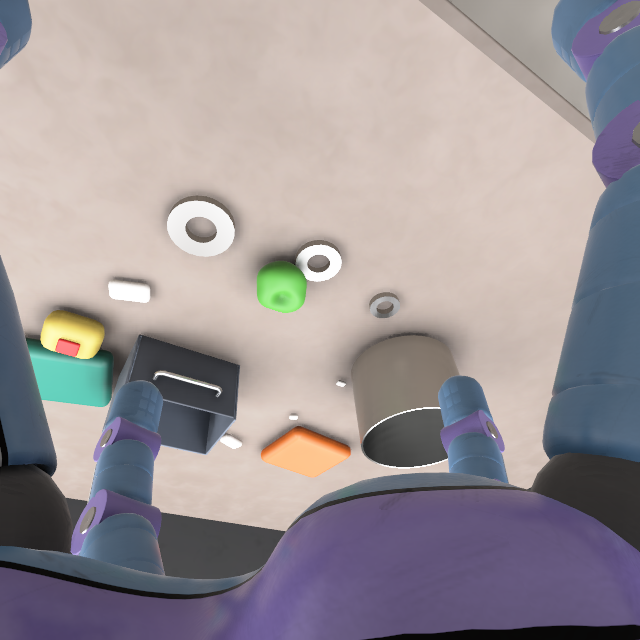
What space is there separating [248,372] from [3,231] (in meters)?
0.335

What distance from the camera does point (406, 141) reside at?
42.5 centimetres

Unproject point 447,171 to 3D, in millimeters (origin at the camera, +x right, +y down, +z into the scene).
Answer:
(127, -147, 450)

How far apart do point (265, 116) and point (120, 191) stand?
0.161m

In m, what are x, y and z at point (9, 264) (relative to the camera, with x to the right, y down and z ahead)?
(-0.338, -0.060, 0.492)

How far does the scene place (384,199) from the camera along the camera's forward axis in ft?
1.533

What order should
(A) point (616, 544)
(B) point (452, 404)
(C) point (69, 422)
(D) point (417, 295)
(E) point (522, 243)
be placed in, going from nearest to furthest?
(A) point (616, 544), (B) point (452, 404), (E) point (522, 243), (D) point (417, 295), (C) point (69, 422)

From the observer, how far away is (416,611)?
27 millimetres

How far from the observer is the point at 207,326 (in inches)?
22.86

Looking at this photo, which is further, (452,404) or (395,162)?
(395,162)

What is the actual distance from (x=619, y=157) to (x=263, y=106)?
1.213 feet

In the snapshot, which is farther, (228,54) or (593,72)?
(228,54)

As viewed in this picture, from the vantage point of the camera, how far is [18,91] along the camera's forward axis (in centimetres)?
37.2

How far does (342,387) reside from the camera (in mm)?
694

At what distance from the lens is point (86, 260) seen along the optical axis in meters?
0.496

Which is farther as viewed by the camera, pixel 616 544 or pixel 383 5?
pixel 383 5

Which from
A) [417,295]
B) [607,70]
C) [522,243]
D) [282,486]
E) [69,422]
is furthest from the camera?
[282,486]

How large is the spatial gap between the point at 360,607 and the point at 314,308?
0.544 m

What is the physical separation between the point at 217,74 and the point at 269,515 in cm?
91.1

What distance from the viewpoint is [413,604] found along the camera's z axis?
0.027 m

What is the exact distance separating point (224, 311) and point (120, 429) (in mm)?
384

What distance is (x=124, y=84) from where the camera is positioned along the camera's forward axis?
1.228 ft

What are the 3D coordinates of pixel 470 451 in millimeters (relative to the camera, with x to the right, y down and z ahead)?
(60, 52, 181)
